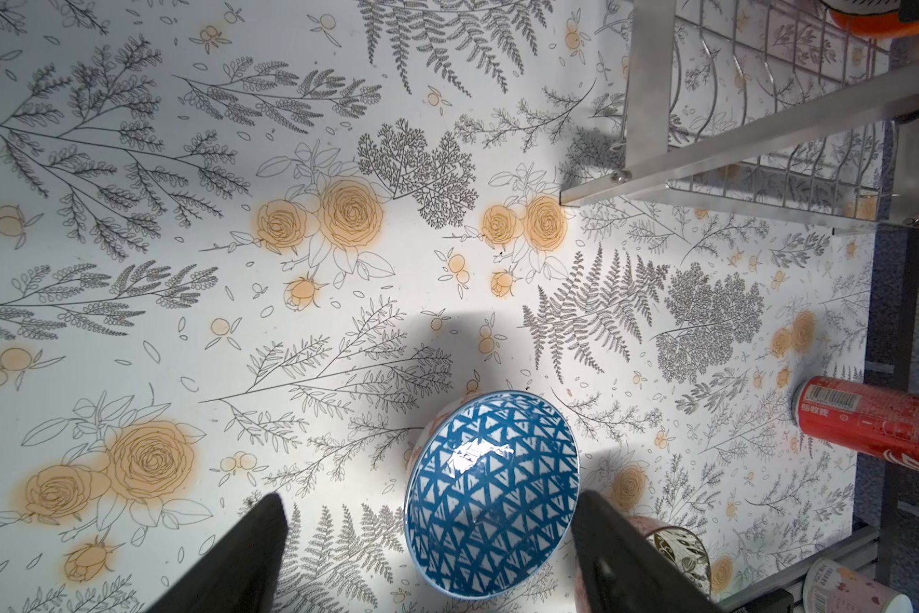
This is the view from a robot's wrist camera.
the round blue triangle-patterned bowl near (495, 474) approach depth from the gripper tips = 11.5 centimetres
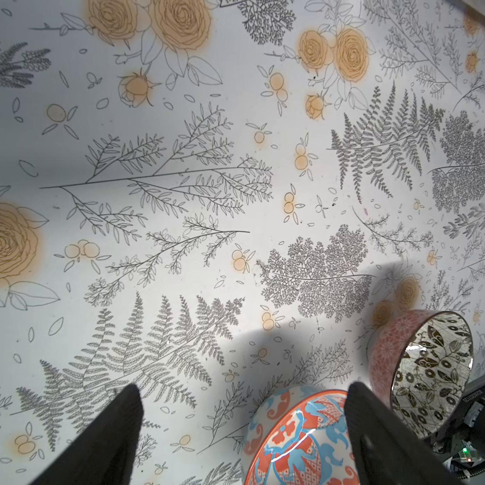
the bowl near (297, 448) approach depth from the gripper tips = 8.4 centimetres
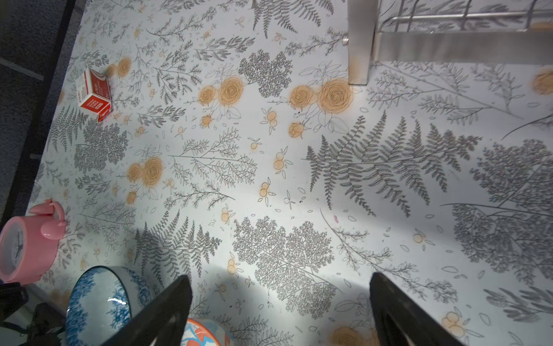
the blue-white floral bowl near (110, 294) approach depth from the gripper tips = 10.5 centimetres
